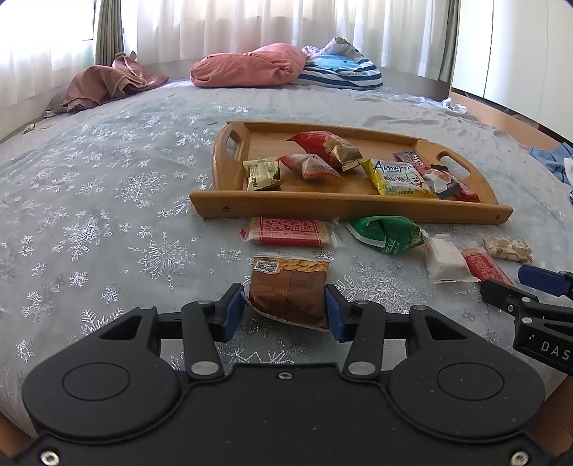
Q1. Suppose a radar at the camera lens pinged once. Would the echo off the flat red packet seen at (286,231) arrive before the echo off the brown snack packet seen at (286,290)? Answer in JSON.
A1. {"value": "no"}

Q2. First claim: the flat red packet seen at (286,231) is nearer the camera than the brown snack packet seen at (286,290). Second claim: the brown snack packet seen at (286,290) is nearer the camera than the flat red packet seen at (286,231). Which is false, the second claim or the first claim? Answer in JSON.
A2. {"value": "the first claim"}

